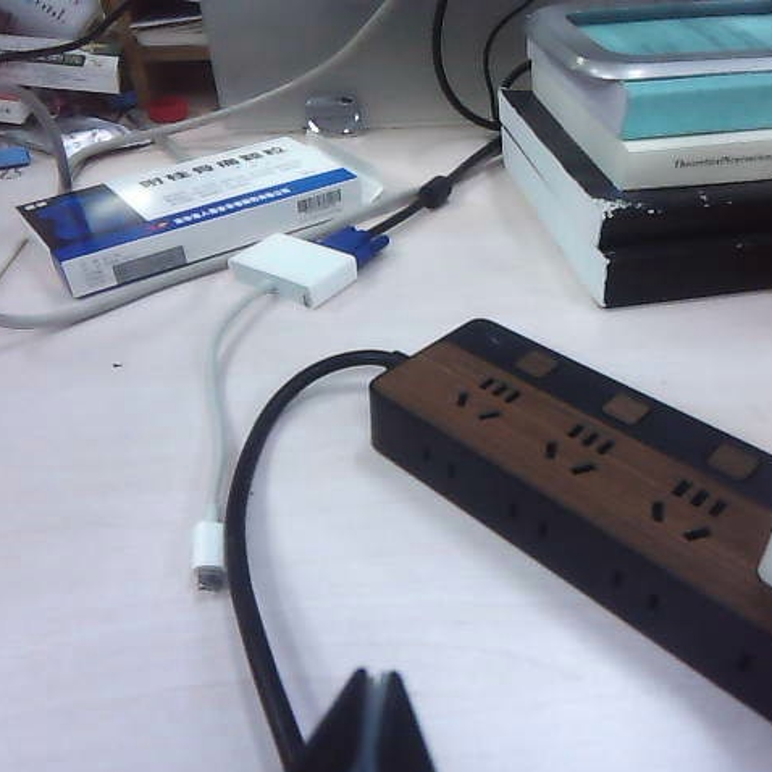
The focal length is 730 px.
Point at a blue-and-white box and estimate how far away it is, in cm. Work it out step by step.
Pixel: (134, 226)
Endpoints: (49, 251), (345, 166)
Apparent size = sqrt((345 - 49)^2 + (251 - 166)^2) = 308 px
Physical size ≈ 18.8 cm
Distance from the camera = focal length * physical size / apparent size = 730 * 18.8 / 308 = 44.6 cm
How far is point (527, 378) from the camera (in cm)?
29.6
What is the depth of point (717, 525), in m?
0.234
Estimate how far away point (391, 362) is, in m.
0.332
